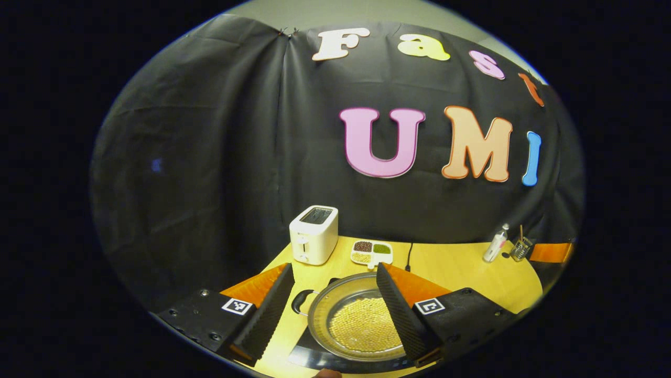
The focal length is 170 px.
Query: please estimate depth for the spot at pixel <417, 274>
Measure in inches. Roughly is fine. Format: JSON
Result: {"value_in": 18}
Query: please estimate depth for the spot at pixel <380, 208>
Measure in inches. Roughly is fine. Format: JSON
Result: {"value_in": 26}
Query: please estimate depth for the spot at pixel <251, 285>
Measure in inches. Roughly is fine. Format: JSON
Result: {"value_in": 4}
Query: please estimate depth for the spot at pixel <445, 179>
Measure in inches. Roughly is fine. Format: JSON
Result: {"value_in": 21}
